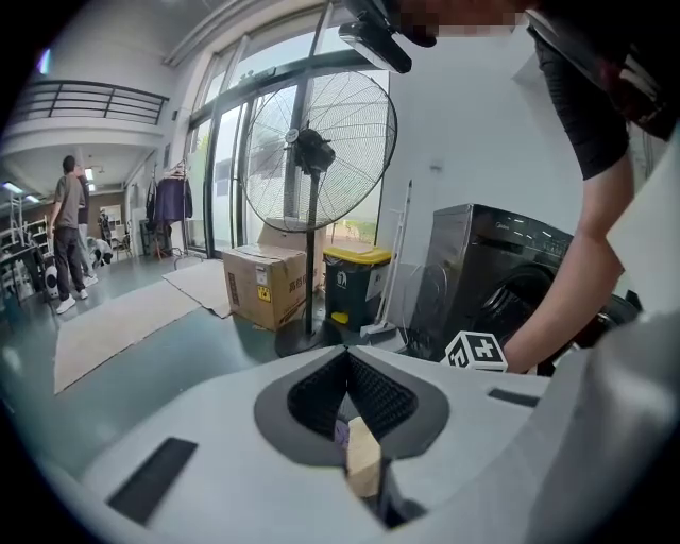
Which is at a greater distance from the camera, the pedestal fan seen at (316, 148) or the cardboard box seen at (266, 286)?
The cardboard box
Along the viewing direction, how far away is the spot at pixel (469, 227)? Measure in centimetres.
About 40.7 centimetres
What's the range from the camera to the yellow-lidded bin seen at (356, 282)? Measure in centimetres.
About 95.6 centimetres
Estimate how far from the lens the washing machine seen at (483, 277) is. Measure in centimetres.
About 41.6 centimetres
